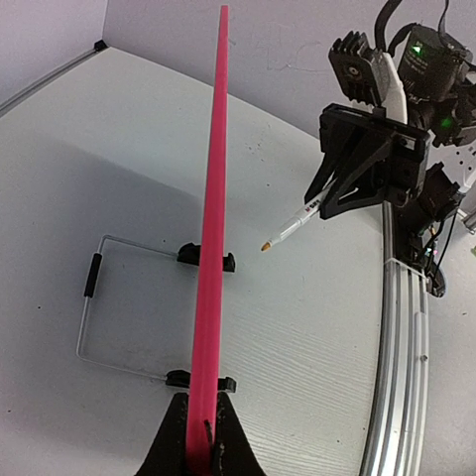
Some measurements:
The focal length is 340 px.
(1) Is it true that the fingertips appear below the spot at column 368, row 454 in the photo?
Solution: No.
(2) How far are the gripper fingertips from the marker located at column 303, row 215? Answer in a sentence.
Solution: I estimate 17.2 centimetres.
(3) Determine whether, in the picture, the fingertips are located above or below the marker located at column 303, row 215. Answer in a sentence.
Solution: The fingertips appear below the marker located at column 303, row 215 in the picture.
